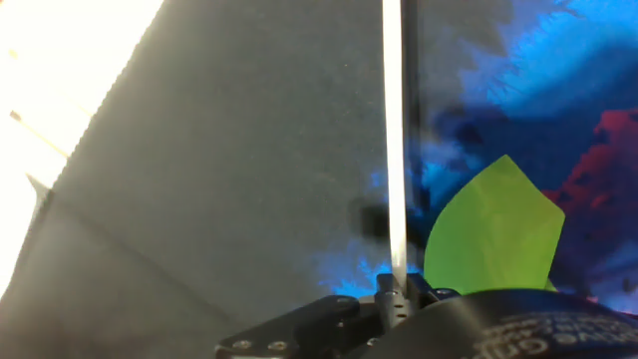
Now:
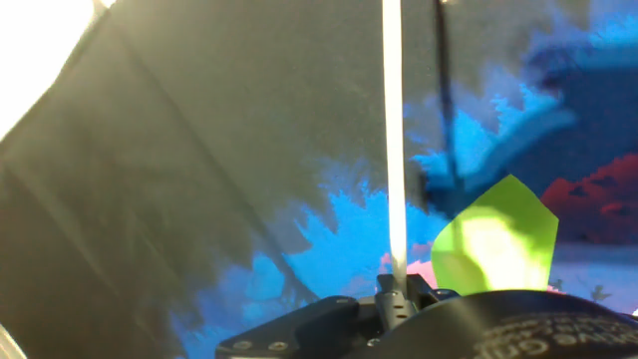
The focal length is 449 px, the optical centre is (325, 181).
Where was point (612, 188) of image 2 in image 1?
[592, 182]
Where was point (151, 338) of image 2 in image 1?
out of view
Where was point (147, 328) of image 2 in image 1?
out of view
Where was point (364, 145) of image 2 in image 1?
[349, 225]
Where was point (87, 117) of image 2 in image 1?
[53, 302]
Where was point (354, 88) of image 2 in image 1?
[320, 175]
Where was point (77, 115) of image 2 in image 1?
[41, 304]
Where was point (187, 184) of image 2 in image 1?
[181, 335]
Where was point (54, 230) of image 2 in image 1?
out of view
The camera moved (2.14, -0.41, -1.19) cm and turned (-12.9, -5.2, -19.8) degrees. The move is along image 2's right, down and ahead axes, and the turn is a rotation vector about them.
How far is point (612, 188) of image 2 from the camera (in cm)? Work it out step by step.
Same point in image 1: (592, 182)
Lens distortion: small
With the camera's turn undone = (592, 182) rotated by (12.9, 5.2, 19.8) degrees = (651, 183)
Shift in x = 651 - 612 = 39 px
Pixels from centre = 651 - 325 = 326 px
Depth = (focal length · move right - pixels from centre · move ahead) / shift = (449 · 2.14 - 326 · (-1.19)) / 39 = (960.86 - (-387.94)) / 39 = 1348.8 / 39 = 34.6 cm
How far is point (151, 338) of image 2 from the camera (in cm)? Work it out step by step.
Same point in image 1: out of view, so can't triangulate
Depth by eye ≈ 53.9 cm
